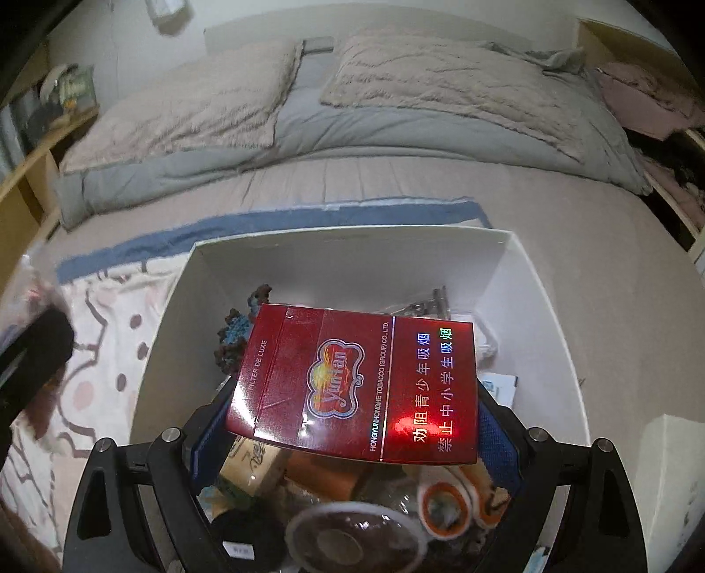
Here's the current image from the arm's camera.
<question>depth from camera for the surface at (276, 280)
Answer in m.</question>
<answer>0.221m</answer>
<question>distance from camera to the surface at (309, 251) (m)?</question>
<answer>0.203m</answer>
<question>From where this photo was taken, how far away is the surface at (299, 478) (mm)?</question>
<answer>128mm</answer>
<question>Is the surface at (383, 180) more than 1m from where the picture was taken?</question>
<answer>no</answer>
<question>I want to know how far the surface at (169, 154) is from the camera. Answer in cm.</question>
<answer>44.9cm</answer>
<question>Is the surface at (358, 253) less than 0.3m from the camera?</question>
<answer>yes</answer>
